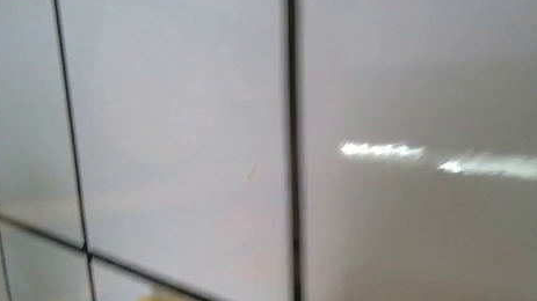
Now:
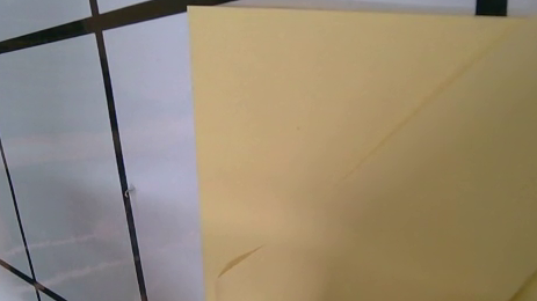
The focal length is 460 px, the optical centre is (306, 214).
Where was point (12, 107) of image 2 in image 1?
[19, 265]
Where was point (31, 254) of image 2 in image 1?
out of view
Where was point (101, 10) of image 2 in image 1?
[90, 247]
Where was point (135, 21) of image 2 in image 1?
[112, 267]
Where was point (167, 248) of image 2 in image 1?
out of view
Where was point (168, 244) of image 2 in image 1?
out of view
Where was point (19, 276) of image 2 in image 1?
out of view
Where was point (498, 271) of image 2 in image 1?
out of view
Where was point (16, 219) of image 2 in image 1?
out of view
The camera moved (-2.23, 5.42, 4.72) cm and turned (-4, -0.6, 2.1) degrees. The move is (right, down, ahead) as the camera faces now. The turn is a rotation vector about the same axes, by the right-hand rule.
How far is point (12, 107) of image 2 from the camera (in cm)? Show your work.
In image 1: (19, 265)
Lens distortion: small
Corrected for the turn = (19, 265) rotated by (4, 0.6, -2.1) degrees = (29, 243)
Parallax in y = 243 - 107 = 136 px
Pixels from centre = 243 - 214 = 29 px
Depth = (focal length * move down - pixels from centre * move ahead) / parallax = (460 * 5.42 - 29 * 4.72) / 136 = (2493.2 - 136.88) / 136 = 2356.32 / 136 = 17.3 cm
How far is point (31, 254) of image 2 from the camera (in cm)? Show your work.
In image 1: out of view, so can't triangulate
Depth: about 20.0 cm
